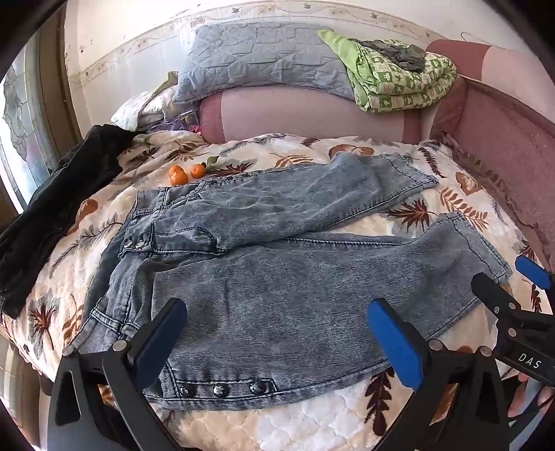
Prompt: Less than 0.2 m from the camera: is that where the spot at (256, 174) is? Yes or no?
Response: No

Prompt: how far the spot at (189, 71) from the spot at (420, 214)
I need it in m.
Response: 0.746 m

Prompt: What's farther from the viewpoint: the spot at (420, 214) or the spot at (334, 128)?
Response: The spot at (334, 128)

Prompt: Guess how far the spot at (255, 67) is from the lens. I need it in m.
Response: 0.486 m

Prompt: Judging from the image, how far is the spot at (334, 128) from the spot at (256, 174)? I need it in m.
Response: 0.372 m

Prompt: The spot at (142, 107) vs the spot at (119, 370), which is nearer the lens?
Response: The spot at (119, 370)

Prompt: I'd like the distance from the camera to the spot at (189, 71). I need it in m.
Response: 0.482 m

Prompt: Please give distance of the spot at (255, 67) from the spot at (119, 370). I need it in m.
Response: 0.711 m

